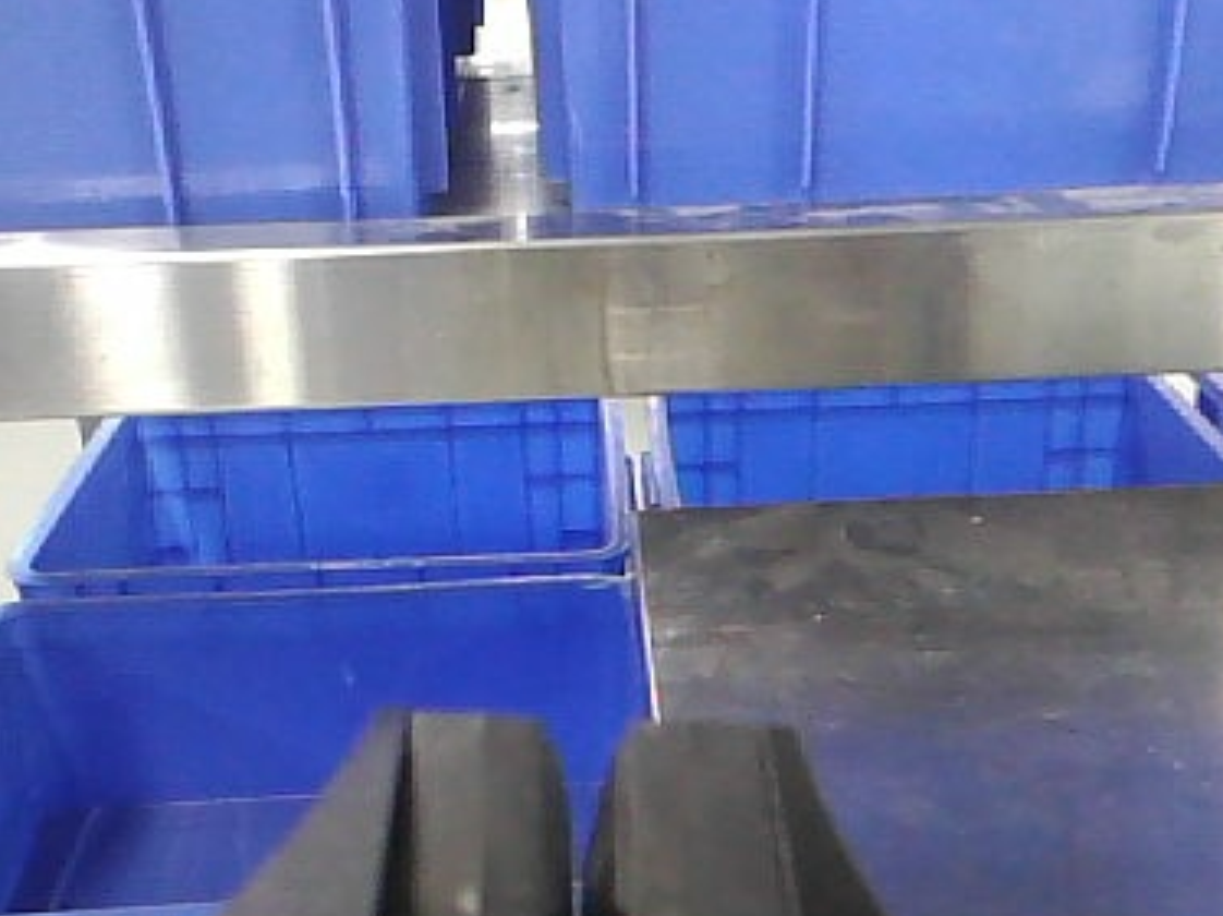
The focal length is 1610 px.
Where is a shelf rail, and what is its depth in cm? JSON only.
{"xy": [508, 322], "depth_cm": 57.4}
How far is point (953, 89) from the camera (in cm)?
60.9
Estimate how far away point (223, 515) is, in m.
1.42
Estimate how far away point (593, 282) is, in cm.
56.8
